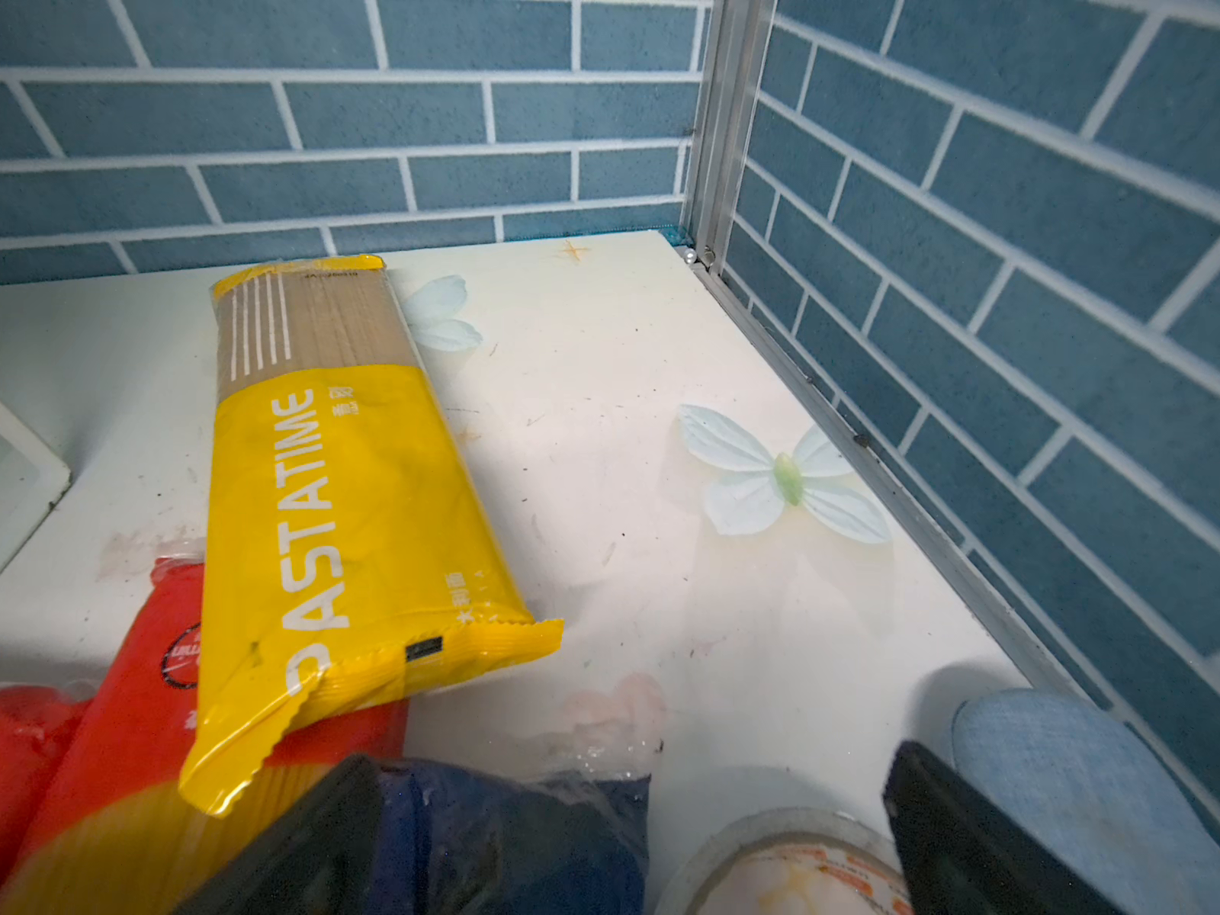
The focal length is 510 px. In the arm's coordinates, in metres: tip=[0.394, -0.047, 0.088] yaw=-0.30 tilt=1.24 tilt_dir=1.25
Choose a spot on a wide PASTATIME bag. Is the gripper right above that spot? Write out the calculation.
Wide PASTATIME bag: pixel (365, 605)
Going straight down, the gripper lands at: (606, 828)
Gap right in the picture ≈ -0.069 m
Gap up in the picture ≈ 0.044 m
Picture right, in the arm's axes = (cos(yaw), sin(yaw)) = (cos(-0.30), sin(-0.30)) = (0.955, -0.296)
Picture up, in the arm's axes = (-sin(yaw), cos(yaw)) = (0.296, 0.955)
Move = gap right × picture right + gap up × picture up = -0.069 × (0.955, -0.296) + 0.044 × (0.296, 0.955) = (-0.053, 0.062) m
New position = tip + move = (0.394, -0.047) + (-0.053, 0.062) = (0.341, 0.015) m
Length of the move = √((-0.053)² + 0.062²) = 0.082 m
Lined up (within 0.02 m)? 0.082 ≥ 0.02, so no
